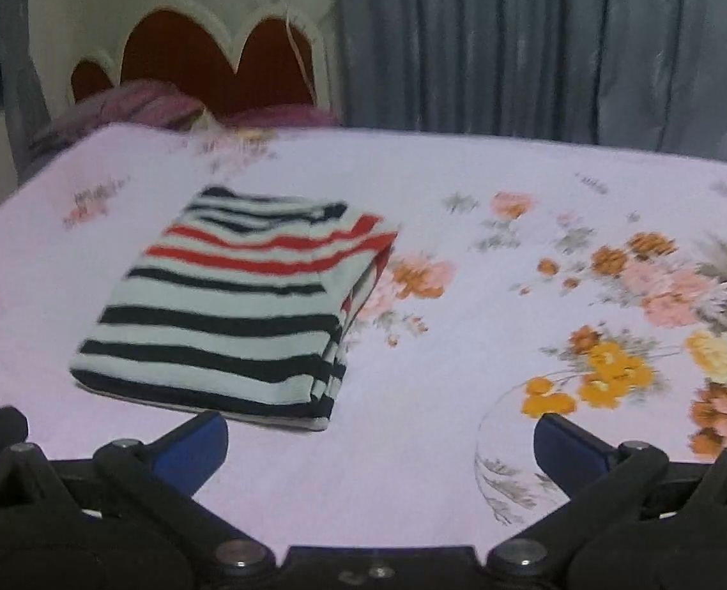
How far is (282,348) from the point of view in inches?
12.78

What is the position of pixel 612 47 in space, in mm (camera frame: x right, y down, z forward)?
(789, -803, 1213)

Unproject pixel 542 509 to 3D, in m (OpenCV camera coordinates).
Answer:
(0.103, 0.125, 0.241)

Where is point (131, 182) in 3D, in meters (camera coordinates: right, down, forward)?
(-0.370, -0.180, 0.676)

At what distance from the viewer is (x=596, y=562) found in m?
0.049

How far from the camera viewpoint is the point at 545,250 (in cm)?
44.8

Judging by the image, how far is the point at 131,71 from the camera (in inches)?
75.46

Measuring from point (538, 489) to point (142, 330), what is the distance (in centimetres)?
30.7

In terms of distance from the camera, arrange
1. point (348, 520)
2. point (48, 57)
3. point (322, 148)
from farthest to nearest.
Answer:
point (48, 57) > point (322, 148) > point (348, 520)

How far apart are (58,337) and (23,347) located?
44mm

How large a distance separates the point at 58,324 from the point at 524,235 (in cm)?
49.3

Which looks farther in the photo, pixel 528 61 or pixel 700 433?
pixel 528 61

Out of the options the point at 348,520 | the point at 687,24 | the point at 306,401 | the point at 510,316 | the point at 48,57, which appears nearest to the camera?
the point at 348,520

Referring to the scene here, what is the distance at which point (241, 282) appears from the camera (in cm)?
38.4

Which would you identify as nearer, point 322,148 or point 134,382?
point 134,382

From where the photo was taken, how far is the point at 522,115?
1.518 m

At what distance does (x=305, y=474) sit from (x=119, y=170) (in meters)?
0.673

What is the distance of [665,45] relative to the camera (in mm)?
1136

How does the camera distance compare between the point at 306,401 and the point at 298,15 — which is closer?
the point at 306,401

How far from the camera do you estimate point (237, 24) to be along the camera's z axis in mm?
1715

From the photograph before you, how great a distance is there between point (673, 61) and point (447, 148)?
114.4 cm

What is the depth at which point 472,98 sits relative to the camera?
5.230 ft

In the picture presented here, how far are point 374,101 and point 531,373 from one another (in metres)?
1.603
